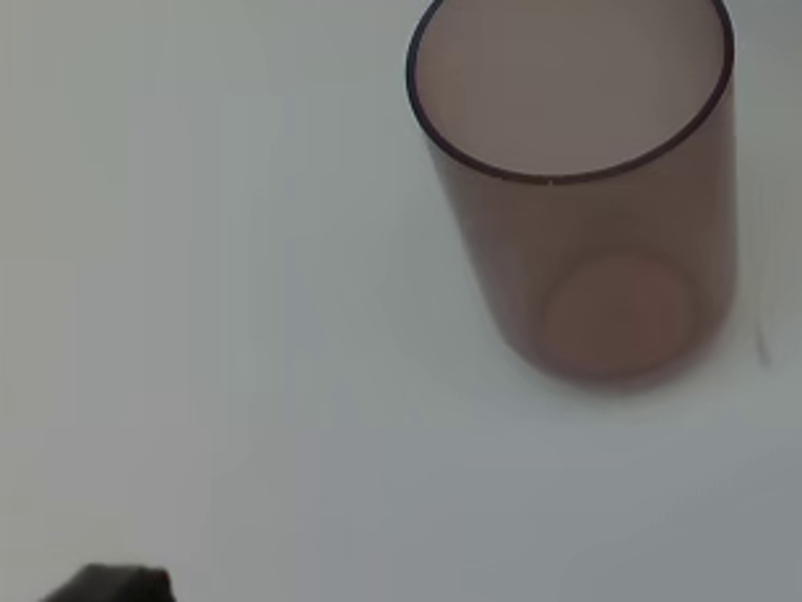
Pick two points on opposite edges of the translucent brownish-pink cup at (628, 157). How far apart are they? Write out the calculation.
Real size ~ 6.7 cm
Edge pixels: (437, 161), (734, 156)
Apparent size = sqrt((734 - 437)**2 + (161 - 156)**2) = 297 px
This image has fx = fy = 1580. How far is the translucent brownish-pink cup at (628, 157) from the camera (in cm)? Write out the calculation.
Distance from the camera = focal length * real size / apparent size = 1580 * 6.7 / 297 = 35.6 cm
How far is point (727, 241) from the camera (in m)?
0.385
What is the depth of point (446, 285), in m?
0.432
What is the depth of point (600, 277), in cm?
35.7
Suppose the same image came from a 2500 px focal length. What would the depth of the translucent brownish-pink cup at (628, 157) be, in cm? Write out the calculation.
Distance from the camera = focal length * real size / apparent size = 2500 * 6.7 / 297 = 56.4 cm
